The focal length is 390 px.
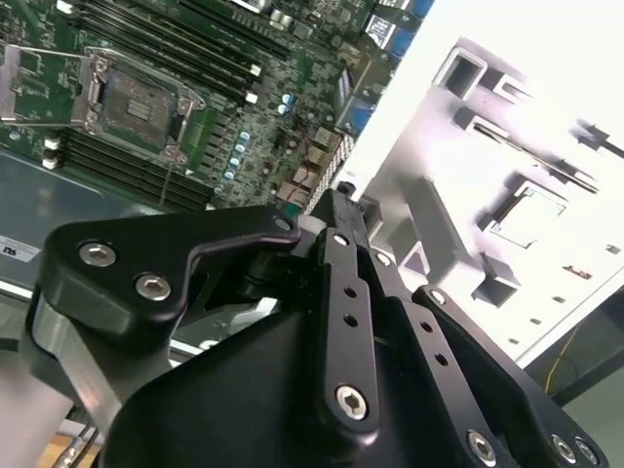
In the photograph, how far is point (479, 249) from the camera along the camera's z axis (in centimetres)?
41.1

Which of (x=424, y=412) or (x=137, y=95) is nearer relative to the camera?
(x=424, y=412)

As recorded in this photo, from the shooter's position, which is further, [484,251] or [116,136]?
[484,251]

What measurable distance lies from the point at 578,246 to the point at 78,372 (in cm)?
47.7

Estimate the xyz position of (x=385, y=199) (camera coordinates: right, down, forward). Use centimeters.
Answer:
(7.5, -3.2, 38.6)

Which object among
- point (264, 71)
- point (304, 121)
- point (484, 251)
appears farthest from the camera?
point (484, 251)

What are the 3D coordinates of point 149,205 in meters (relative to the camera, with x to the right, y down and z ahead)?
(-0.160, -0.026, 0.383)

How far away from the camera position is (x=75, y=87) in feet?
1.068

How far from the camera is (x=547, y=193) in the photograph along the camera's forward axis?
0.362 m

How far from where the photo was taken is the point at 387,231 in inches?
15.97

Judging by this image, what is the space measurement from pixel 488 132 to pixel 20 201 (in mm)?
395

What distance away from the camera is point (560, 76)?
1.047ft

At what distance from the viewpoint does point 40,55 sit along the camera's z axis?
1.026 feet

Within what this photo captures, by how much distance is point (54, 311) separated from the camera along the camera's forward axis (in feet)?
0.232

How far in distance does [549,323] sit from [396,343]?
0.474 m

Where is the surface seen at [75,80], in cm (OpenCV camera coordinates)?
(-19.9, -12.7, 32.3)

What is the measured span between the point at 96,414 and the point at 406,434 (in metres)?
0.054

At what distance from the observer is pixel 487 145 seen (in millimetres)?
352

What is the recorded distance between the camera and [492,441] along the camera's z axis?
2.68 inches

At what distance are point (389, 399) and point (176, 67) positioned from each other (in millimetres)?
315

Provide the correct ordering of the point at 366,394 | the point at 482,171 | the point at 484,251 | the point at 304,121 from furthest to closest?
the point at 484,251 > the point at 482,171 > the point at 304,121 > the point at 366,394

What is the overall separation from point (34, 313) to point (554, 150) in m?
0.403

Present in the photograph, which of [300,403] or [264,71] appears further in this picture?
[264,71]
